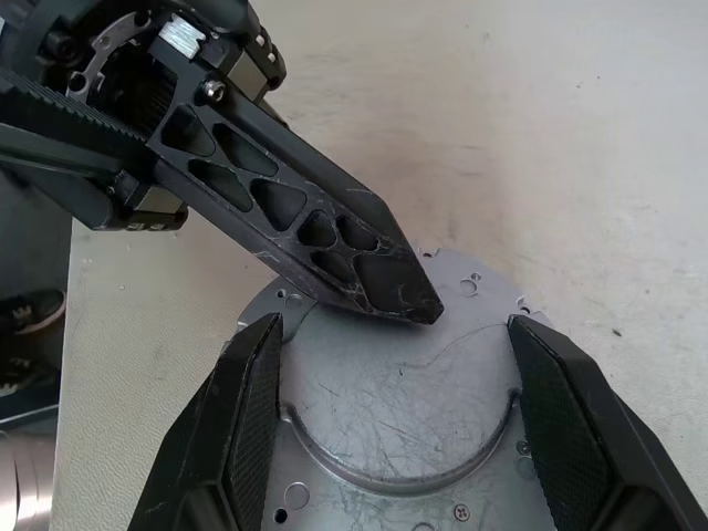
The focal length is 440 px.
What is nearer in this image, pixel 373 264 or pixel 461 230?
pixel 373 264

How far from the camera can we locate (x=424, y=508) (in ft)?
0.280

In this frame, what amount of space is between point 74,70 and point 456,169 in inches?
5.68

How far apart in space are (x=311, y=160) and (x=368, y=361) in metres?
0.047

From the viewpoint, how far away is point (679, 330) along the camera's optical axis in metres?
0.137

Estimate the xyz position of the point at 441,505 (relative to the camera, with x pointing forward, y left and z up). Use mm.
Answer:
(86, -19, -48)

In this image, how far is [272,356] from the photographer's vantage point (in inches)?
3.69

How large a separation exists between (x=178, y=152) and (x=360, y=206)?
0.043 m

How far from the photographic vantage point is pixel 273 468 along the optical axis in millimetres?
93

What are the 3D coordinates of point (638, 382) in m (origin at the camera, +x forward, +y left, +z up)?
(0.127, -0.086, -0.036)

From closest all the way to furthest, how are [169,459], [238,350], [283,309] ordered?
[169,459]
[238,350]
[283,309]

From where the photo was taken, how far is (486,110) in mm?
217

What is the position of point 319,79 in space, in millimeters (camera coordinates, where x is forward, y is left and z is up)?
(235, 16, 99)

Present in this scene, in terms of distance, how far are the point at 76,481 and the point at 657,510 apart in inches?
5.69

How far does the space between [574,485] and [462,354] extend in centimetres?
3.4

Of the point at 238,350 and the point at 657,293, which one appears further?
the point at 657,293

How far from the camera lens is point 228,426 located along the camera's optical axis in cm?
6.8

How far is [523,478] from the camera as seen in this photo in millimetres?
89

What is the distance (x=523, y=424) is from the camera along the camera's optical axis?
0.093 m

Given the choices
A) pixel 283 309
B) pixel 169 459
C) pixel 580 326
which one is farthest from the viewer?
pixel 580 326

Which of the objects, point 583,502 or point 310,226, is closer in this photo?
point 583,502

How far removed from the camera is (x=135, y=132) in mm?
99

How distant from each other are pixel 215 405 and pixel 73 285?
12.7 cm
